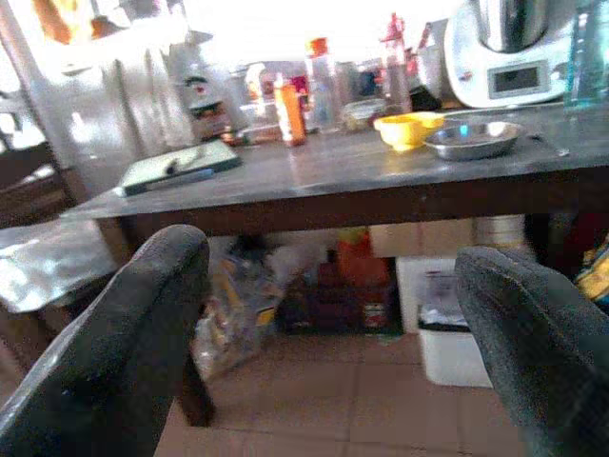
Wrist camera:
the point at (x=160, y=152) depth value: 1439 millimeters
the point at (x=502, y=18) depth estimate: 895 millimeters
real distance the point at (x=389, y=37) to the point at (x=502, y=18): 268 millimeters
